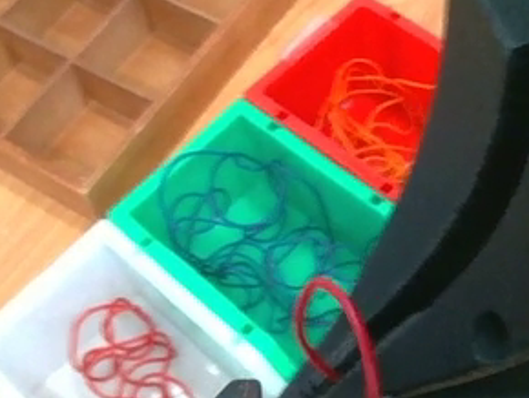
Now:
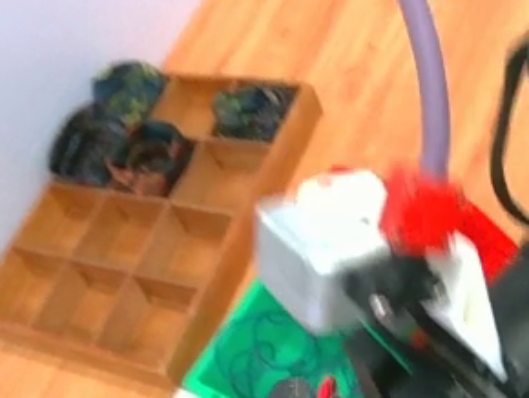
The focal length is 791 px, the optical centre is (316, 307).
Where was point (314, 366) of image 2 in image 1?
[275, 232]
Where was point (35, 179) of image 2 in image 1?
out of view
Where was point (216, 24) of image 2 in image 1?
out of view
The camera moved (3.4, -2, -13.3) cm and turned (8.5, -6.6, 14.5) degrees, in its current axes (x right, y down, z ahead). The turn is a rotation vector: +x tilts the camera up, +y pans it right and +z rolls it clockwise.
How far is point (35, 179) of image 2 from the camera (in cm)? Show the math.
In image 1: out of view, so can't triangulate
Depth by eye: about 86.4 cm
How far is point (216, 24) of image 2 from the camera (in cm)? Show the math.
In image 1: out of view, so can't triangulate
Depth by eye: about 100.2 cm
